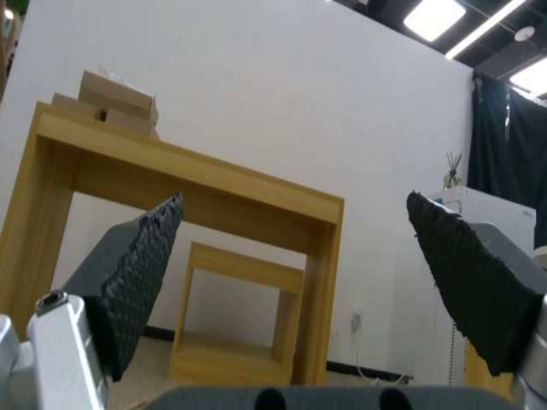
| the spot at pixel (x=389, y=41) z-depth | 7.3 ft |
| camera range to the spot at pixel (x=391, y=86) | 7.2 ft |
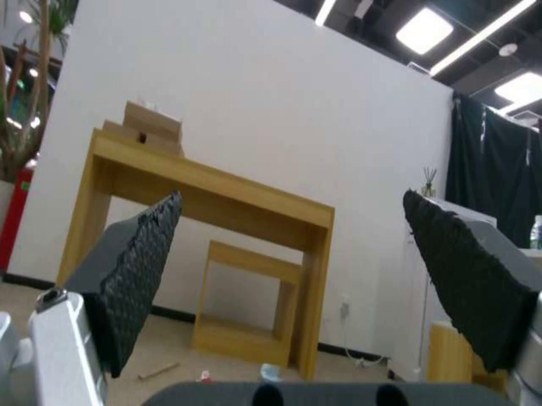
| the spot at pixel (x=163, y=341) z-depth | 4.9 ft |
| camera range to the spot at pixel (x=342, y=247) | 7.5 ft |
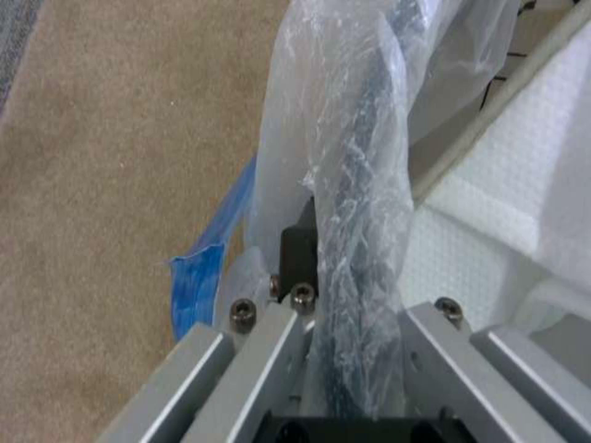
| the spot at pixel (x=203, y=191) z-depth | 1.3 ft |
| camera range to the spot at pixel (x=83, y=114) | 1.3 ft |
